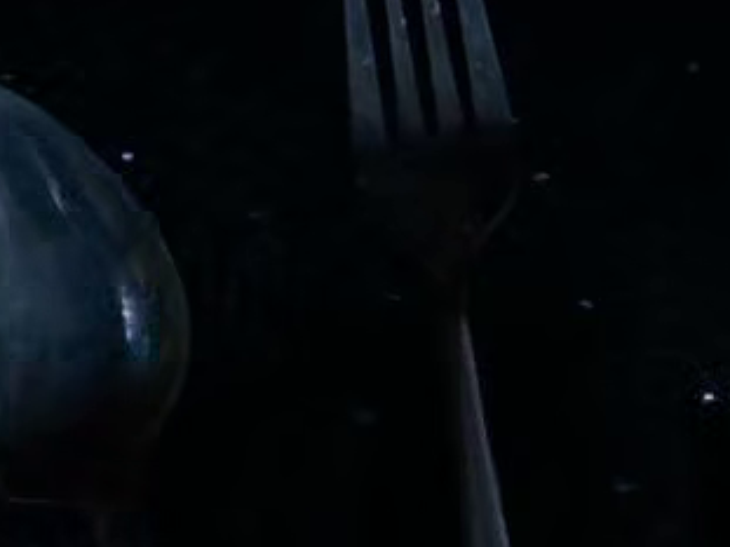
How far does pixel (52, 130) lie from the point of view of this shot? Approximately 5.4 in.
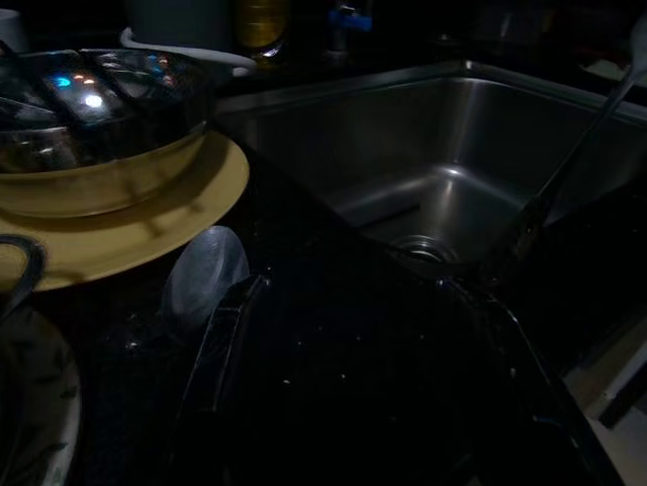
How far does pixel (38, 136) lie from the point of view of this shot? Approximately 7.9 in.
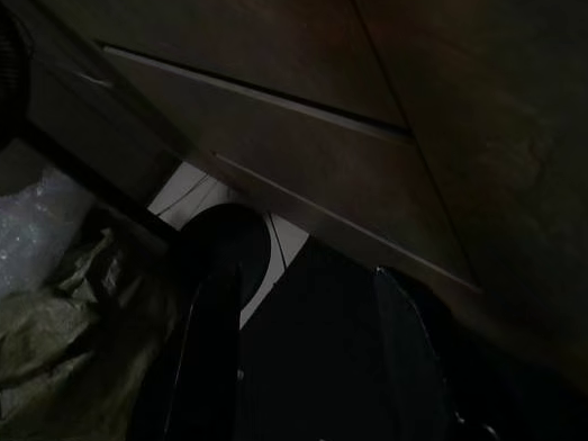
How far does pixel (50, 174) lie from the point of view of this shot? Approximately 33.3 in.
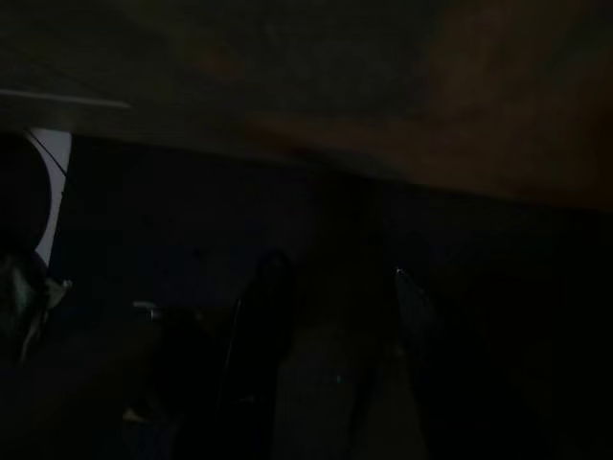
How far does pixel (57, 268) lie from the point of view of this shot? Approximately 33.4 in.
